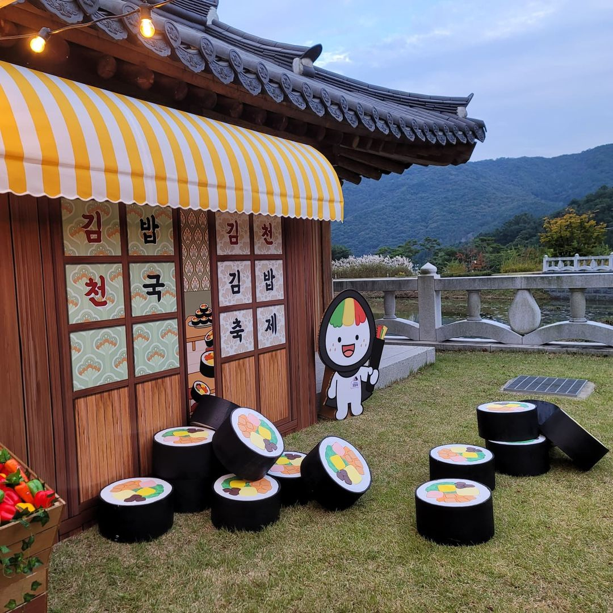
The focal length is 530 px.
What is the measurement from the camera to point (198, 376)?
4289mm

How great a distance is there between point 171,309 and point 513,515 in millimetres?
2790

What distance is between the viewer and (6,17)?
266 cm

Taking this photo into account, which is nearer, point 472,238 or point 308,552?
point 308,552

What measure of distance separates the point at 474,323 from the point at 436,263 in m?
28.9

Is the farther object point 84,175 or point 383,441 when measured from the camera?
point 383,441

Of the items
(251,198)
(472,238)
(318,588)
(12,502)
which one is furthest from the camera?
(472,238)

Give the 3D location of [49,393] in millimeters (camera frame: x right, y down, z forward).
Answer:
(-1575, 533, 3240)

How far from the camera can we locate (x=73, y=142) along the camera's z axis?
9.27ft

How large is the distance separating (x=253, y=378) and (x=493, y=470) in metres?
2.20

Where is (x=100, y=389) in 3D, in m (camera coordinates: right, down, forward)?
(-1.38, 0.55, 3.54)

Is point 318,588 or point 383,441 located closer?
point 318,588

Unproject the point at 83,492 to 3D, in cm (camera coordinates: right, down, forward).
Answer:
(-145, 121, 343)

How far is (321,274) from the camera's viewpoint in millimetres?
7422

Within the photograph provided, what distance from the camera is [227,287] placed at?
459 cm

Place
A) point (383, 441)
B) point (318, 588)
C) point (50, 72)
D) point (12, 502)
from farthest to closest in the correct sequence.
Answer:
1. point (383, 441)
2. point (50, 72)
3. point (318, 588)
4. point (12, 502)

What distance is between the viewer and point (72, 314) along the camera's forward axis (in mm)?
3381

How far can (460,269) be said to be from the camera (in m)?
26.5

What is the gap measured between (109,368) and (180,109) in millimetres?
2104

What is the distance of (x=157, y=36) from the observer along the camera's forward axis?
3.10 meters

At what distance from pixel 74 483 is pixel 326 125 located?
142 inches

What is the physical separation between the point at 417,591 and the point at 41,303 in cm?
265

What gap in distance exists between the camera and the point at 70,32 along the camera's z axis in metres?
2.91
